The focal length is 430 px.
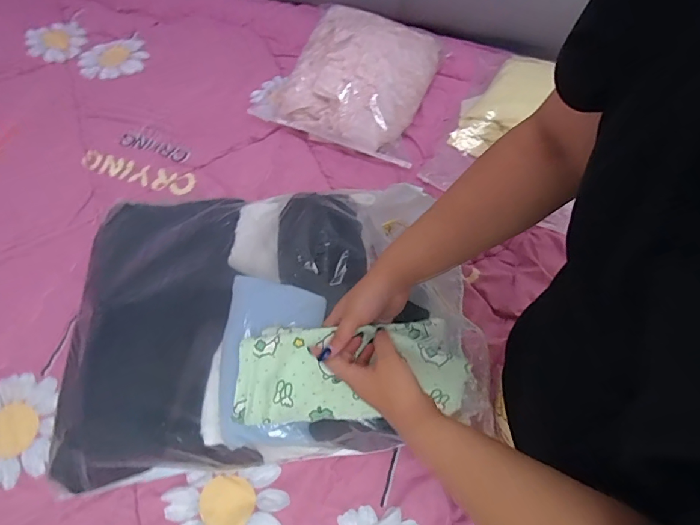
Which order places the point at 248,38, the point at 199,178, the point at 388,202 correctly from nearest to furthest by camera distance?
the point at 388,202 → the point at 199,178 → the point at 248,38

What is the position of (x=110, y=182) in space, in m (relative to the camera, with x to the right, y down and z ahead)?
(-0.486, -0.163, 0.875)

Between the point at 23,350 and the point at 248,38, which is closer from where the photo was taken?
the point at 23,350

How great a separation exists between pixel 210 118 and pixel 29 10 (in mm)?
545

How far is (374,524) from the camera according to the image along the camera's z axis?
2.059 feet

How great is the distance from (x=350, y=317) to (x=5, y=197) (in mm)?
800

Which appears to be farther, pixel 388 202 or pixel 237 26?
pixel 237 26

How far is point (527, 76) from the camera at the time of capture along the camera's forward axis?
0.833 m

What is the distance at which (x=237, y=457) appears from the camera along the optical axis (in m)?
0.594

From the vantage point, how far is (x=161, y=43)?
1.007 m

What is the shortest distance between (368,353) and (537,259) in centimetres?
42.4

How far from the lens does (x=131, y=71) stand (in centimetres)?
96.6

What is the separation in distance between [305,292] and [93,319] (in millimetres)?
338

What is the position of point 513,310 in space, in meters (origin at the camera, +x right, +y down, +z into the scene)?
(0.273, 0.080, 0.733)

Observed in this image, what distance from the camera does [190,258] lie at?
2.247 ft

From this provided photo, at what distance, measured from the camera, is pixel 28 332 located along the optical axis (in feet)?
2.455

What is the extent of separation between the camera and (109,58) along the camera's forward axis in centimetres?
97.5

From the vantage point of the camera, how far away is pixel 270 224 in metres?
0.696

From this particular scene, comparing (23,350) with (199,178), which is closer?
(23,350)

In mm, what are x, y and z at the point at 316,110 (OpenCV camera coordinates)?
(-65, -296, 843)

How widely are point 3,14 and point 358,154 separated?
0.910 metres

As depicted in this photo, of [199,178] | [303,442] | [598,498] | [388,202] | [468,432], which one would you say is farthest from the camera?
[199,178]

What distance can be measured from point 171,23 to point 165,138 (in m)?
0.346
